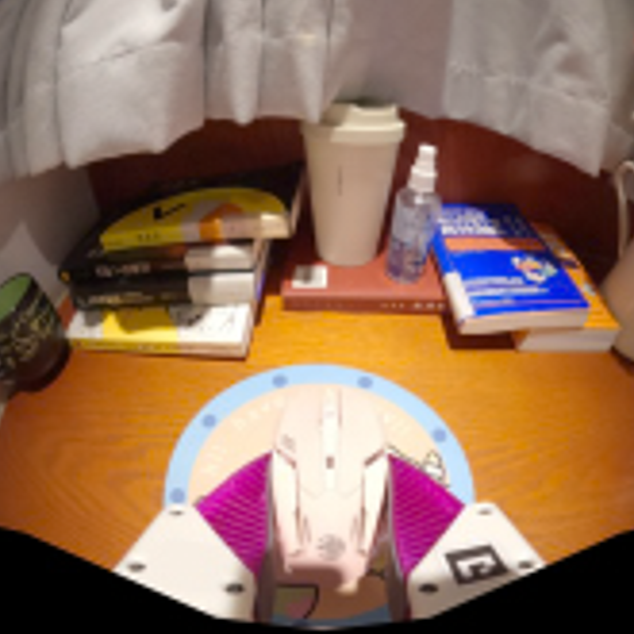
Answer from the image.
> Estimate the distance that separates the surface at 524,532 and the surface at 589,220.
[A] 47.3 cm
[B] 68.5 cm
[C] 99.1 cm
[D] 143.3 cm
[A] 47.3 cm
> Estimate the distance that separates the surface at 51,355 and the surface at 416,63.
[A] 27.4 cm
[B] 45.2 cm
[B] 45.2 cm
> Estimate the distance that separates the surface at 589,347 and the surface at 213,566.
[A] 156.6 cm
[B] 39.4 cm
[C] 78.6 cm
[B] 39.4 cm
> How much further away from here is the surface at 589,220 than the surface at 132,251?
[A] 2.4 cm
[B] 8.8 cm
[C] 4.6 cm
[B] 8.8 cm
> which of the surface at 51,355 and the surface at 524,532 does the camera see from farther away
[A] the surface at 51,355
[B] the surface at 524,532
[A] the surface at 51,355
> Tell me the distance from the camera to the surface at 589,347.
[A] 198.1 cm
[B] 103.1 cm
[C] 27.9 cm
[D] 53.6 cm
[C] 27.9 cm
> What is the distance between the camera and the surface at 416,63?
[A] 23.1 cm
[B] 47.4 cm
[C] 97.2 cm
[A] 23.1 cm
